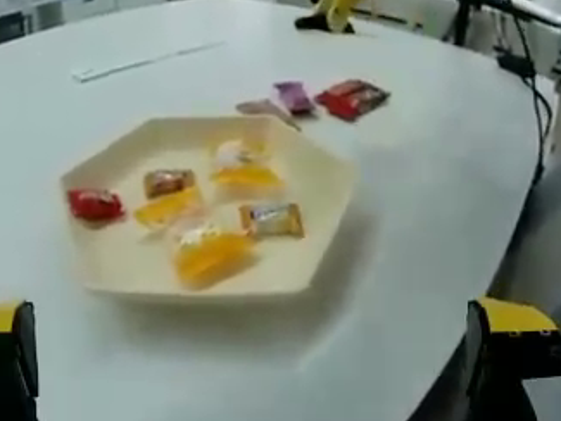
Is the spot at x=368, y=378 or is the tray seen at x=330, y=195 the farther one from the camera?
Answer: It would be the tray seen at x=330, y=195.
Could you estimate how far the spot at x=497, y=194 is from the camera?
Answer: Somewhere near 0.313 meters.
Camera-to-spot at x=292, y=119 range?
Answer: 0.401 meters from the camera.
Distance of the spot at x=263, y=33 from the lens?
Answer: Looks like 0.724 meters.
Determine the distance from the tray seen at x=330, y=195 to the spot at x=368, y=378.
Answer: Around 0.144 meters.
Out of the spot at x=515, y=171 and the spot at x=527, y=75, which one is the farther away?
Answer: The spot at x=527, y=75 is more distant.
Judging from the image, how far is the spot at x=497, y=194 from the spot at x=292, y=119?
Answer: About 0.238 meters.
